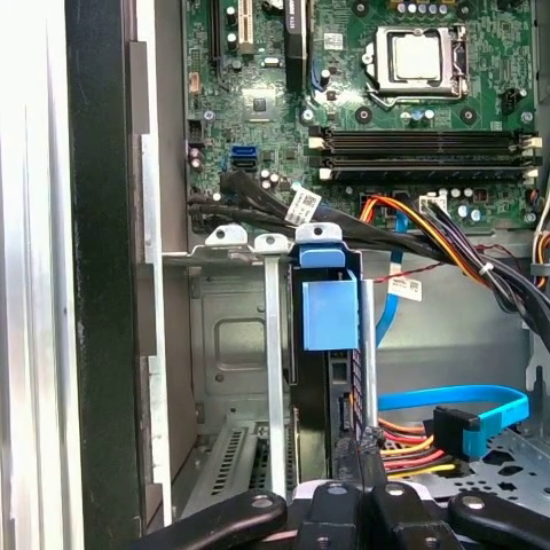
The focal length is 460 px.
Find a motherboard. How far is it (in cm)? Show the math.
Pixel: (346, 100)
Opposite edges: (187, 116), (534, 116)
Apparent size = 534 - 187 = 347 px
Physical size ≈ 24.2 cm
Distance = focal length × physical size / apparent size = 460 × 24.2 / 347 = 32.1 cm
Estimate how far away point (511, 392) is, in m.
0.189
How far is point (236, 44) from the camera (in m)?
0.301
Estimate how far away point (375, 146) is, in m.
0.306
